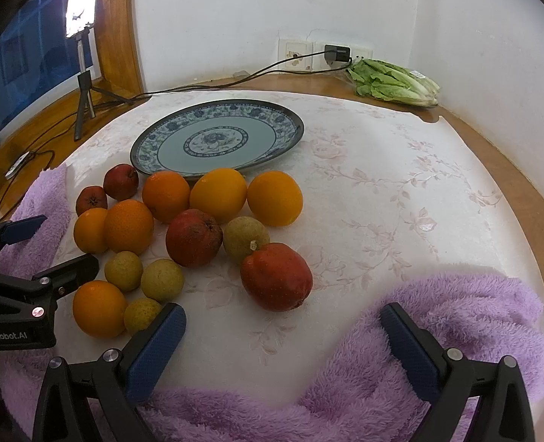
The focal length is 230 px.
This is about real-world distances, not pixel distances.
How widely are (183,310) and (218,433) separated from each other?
0.062 m

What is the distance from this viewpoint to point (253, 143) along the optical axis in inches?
8.62

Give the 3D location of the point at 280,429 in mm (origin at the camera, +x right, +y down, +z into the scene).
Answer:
(2, 72, 57)

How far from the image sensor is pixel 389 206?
0.167 m

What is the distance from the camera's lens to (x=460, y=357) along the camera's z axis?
4.9 centimetres

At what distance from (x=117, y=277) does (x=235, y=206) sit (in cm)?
8.2

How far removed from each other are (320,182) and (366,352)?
0.442ft

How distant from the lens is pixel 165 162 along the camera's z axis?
0.202 metres

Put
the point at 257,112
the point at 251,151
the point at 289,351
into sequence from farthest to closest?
the point at 257,112 → the point at 251,151 → the point at 289,351

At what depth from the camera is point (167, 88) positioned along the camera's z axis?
0.464m

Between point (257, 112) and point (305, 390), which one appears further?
point (257, 112)

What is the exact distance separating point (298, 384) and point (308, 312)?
3.8cm

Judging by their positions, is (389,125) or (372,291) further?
(389,125)

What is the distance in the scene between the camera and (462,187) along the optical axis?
185 mm

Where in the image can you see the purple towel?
(453, 306)

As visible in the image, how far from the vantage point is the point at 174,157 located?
207mm

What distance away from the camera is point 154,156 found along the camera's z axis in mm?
208

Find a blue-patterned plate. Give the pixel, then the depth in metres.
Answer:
[283, 117], 0.247 metres

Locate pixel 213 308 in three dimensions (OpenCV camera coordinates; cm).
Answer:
(-3.1, 4.6, 11.5)
